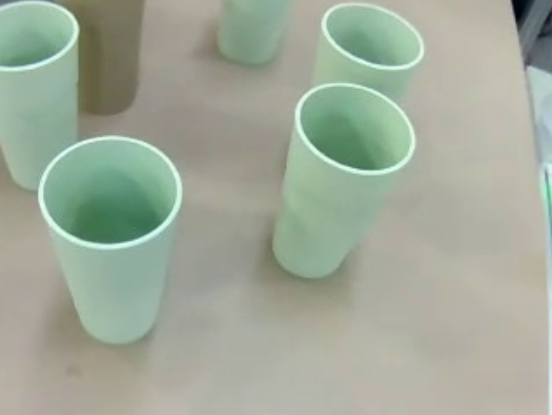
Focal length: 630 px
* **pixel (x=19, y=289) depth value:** 19.5 inches.
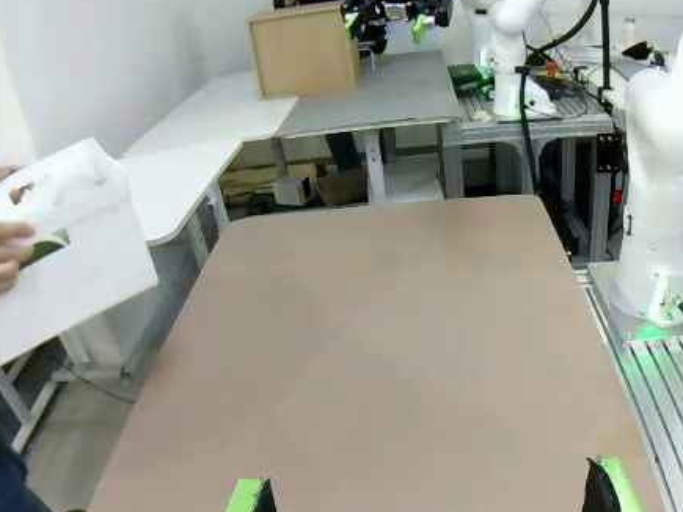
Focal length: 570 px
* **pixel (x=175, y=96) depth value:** 119.1 inches.
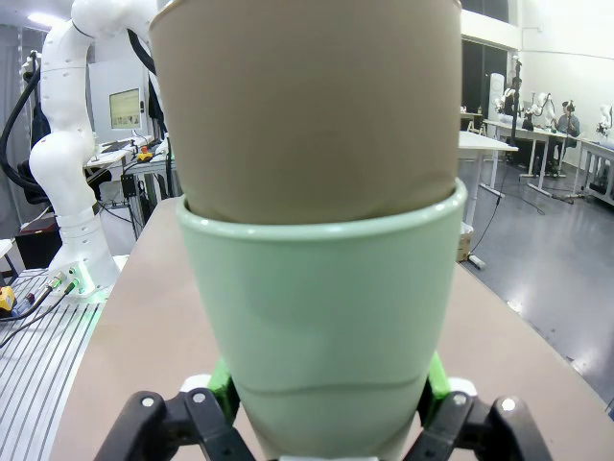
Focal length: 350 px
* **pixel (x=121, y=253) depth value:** 89.0 inches.
